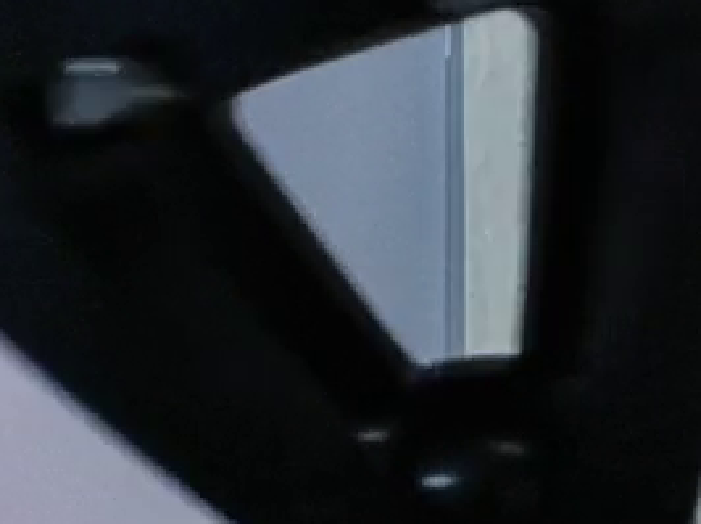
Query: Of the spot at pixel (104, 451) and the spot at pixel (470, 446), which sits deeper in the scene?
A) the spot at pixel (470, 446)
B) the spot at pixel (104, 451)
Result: B) the spot at pixel (104, 451)
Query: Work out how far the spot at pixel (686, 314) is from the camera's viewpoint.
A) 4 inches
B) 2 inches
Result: B) 2 inches
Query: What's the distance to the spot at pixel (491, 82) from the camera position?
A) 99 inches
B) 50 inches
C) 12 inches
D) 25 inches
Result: D) 25 inches
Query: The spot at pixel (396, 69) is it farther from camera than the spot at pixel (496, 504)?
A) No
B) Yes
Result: B) Yes
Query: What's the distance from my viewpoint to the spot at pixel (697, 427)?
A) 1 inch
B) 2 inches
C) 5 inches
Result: B) 2 inches
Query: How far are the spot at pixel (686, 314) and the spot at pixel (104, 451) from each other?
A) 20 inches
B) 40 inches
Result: A) 20 inches
